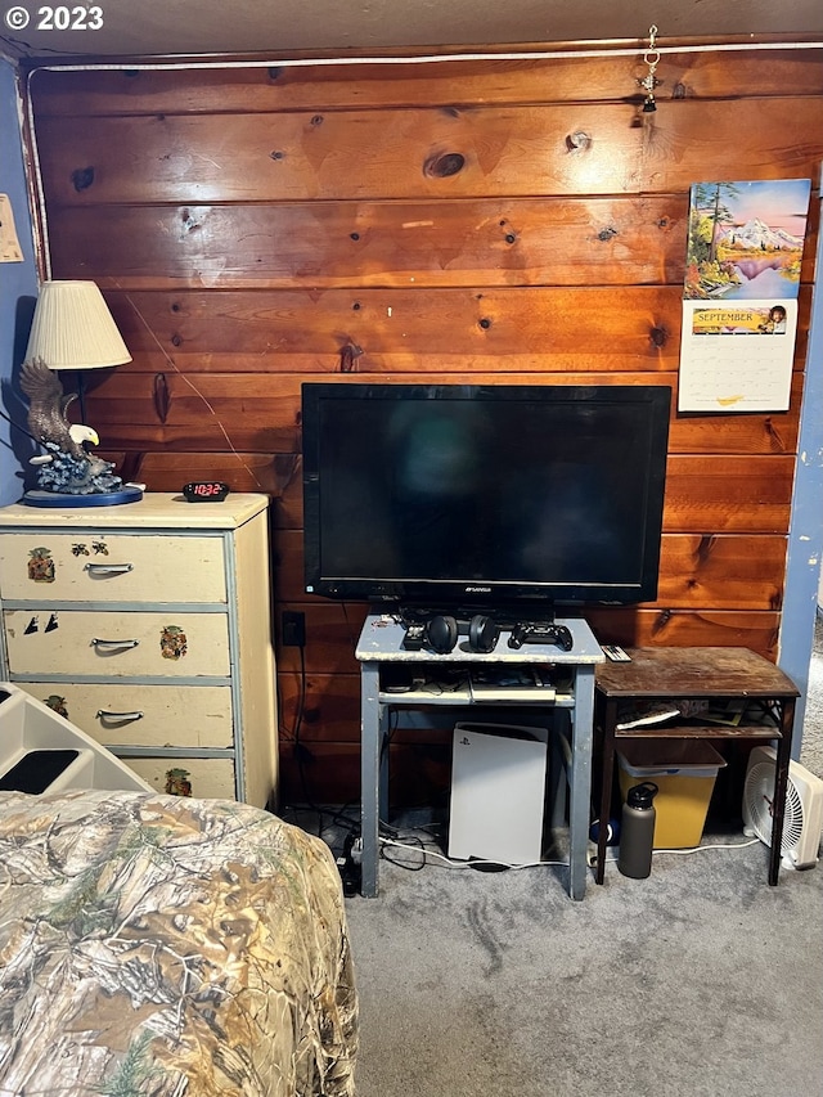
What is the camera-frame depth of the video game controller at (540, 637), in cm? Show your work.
Edge pixels: (510, 635), (572, 638)
Real size parallel to the image plane: about 15.9 cm
Apparent size = sqrt((572 - 510)^2 + (638 - 635)^2) = 62 px
Focal length: about 810 px
Distance = focal length * real size / apparent size = 810 * 15.9 / 62 = 207.7 cm
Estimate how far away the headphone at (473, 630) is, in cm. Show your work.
Edge pixels: (424, 634), (500, 634)
Real size parallel to the image plane: about 18.5 cm
Apparent size = 500 - 424 = 76 px
Distance = focal length * real size / apparent size = 810 * 18.5 / 76 = 197.2 cm
